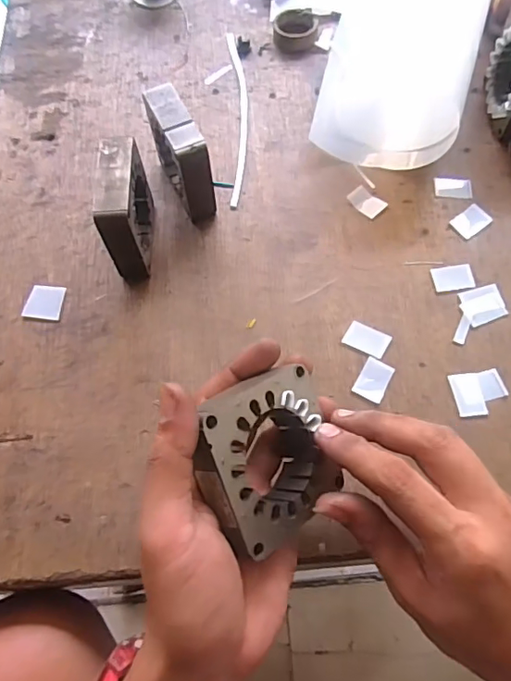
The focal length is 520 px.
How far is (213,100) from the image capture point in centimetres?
47.9

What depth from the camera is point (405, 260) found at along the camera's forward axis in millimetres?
401

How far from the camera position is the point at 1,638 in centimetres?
32.1

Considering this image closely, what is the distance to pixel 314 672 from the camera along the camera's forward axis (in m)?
0.716

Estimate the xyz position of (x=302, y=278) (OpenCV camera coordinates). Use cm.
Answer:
(3.6, -4.8, 39.7)

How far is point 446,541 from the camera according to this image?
0.738ft

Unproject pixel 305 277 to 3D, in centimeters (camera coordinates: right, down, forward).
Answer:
(3.8, -4.8, 39.8)

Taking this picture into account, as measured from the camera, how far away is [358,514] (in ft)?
0.824

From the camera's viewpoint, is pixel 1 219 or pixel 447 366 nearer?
pixel 447 366

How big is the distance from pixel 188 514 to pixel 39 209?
31.7cm

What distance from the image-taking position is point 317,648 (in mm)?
738

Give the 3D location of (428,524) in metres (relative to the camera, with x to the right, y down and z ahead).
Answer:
(0.075, 0.080, 0.228)

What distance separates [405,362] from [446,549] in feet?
0.532

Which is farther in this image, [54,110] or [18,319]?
[54,110]

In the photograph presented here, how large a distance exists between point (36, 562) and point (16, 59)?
0.463m

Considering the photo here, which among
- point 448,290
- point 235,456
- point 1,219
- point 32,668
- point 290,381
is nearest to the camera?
point 235,456

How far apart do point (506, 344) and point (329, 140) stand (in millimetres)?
217

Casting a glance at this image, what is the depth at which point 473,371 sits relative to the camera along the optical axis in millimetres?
360

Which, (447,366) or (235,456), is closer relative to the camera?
(235,456)

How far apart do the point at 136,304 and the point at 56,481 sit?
13.6cm

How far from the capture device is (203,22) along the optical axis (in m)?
0.527

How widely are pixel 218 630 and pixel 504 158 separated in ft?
1.367

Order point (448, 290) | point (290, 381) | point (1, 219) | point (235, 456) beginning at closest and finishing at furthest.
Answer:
point (235, 456) < point (290, 381) < point (448, 290) < point (1, 219)
